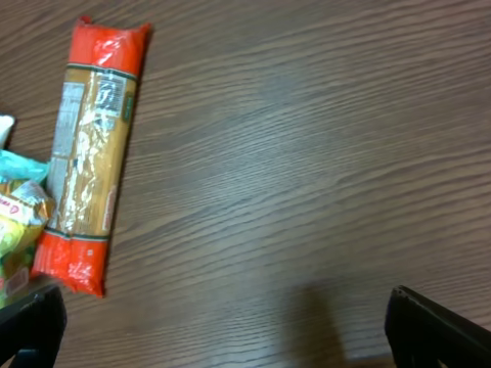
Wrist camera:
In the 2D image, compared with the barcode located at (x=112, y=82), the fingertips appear lower.
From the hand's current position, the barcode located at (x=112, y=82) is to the left.
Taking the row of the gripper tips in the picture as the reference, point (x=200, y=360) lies below it.
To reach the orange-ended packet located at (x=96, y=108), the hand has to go left.
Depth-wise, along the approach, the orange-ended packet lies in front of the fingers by 0.280 metres.
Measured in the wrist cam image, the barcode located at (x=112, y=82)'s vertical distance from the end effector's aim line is 0.022 metres up.
